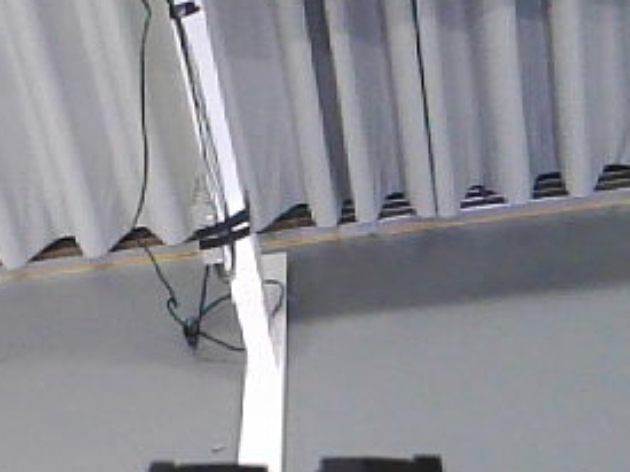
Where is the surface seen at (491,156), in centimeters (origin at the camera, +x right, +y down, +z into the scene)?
(32.0, -14.4, 206.0)

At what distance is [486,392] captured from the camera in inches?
64.52

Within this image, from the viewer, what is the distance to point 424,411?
162.4 centimetres

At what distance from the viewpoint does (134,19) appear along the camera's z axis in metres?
1.950

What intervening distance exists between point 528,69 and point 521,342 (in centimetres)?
52.6

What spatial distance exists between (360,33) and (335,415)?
26.94 inches

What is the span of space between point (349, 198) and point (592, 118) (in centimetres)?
45.8

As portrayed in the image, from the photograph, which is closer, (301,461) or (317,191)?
(301,461)

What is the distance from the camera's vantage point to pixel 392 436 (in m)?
1.580

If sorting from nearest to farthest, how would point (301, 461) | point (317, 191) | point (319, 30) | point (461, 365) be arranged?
point (301, 461) < point (461, 365) < point (319, 30) < point (317, 191)

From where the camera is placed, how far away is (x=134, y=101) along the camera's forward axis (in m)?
2.016

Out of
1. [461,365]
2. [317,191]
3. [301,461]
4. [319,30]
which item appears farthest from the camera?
[317,191]

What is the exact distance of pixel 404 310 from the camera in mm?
1865

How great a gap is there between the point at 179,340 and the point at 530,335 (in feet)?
1.865

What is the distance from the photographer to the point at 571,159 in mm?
2031

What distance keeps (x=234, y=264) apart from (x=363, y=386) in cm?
27.7

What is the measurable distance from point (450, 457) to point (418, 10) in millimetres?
777

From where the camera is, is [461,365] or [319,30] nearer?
[461,365]

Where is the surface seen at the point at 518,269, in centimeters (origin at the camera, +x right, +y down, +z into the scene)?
(34.6, 5.7, 192.4)

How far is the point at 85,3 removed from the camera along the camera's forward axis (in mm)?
1936

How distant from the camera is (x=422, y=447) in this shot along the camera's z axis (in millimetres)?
1531

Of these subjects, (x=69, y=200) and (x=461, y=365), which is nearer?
(x=461, y=365)

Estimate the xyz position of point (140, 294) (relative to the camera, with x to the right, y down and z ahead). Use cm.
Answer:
(-31.3, 10.5, 201.5)
